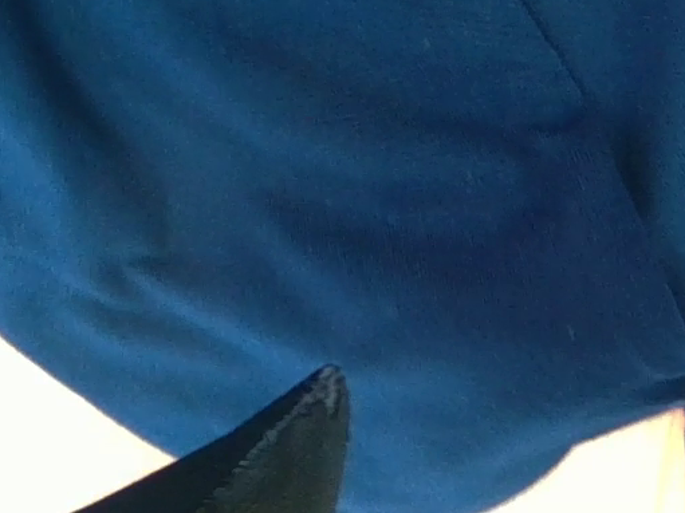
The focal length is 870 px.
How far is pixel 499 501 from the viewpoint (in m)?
0.194

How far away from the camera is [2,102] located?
143 millimetres

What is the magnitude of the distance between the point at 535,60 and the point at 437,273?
0.041 m

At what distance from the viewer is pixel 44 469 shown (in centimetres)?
25.5

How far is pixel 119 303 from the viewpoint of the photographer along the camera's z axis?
17.4 centimetres

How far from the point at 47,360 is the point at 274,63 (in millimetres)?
86

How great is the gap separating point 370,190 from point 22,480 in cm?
16.2

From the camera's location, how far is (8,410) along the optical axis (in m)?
0.237

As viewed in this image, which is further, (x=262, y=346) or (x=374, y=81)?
(x=262, y=346)

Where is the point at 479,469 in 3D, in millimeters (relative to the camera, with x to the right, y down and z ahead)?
(28, 44, 177)

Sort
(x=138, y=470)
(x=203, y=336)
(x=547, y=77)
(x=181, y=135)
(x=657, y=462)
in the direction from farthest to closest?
1. (x=138, y=470)
2. (x=657, y=462)
3. (x=203, y=336)
4. (x=181, y=135)
5. (x=547, y=77)

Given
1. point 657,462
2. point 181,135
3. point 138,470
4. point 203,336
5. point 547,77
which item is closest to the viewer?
point 547,77

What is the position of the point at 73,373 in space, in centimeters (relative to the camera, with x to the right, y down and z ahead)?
(-5.3, 2.4, 19.1)

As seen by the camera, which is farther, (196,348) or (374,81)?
(196,348)

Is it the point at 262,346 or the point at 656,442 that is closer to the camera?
the point at 262,346

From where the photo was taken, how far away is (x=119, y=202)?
15.8 cm

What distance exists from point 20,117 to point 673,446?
0.488 feet

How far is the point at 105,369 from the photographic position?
18.8 centimetres

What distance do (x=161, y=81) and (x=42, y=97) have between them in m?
0.018

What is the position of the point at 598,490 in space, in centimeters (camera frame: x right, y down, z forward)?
(6.4, 5.9, 21.0)

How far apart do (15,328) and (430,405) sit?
82mm

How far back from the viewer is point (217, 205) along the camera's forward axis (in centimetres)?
15.9

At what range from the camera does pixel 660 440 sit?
192 millimetres
